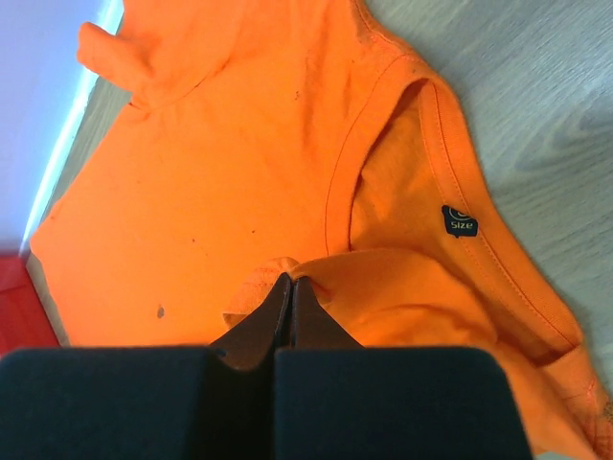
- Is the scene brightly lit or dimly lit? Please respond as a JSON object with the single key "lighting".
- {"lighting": "brightly lit"}
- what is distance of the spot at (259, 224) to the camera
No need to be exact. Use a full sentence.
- The distance from the camera to the spot at (259, 224) is 28 cm.
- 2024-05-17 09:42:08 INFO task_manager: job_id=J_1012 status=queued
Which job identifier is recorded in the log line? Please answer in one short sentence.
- The recorded job identifier is J_1012.
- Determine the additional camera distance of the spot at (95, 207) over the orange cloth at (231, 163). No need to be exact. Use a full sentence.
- The additional distance from the camera to the spot at (95, 207), beyond the orange cloth at (231, 163), is 15 cm.
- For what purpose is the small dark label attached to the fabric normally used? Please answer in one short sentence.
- Such a label is normally used to indicate the size of a garment.
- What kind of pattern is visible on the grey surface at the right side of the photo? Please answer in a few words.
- A wood-grain pattern
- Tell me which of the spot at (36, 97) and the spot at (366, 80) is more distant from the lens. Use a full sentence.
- Of the spot at (36, 97) and the spot at (366, 80), the more distant from the viewpoint is the spot at (36, 97).
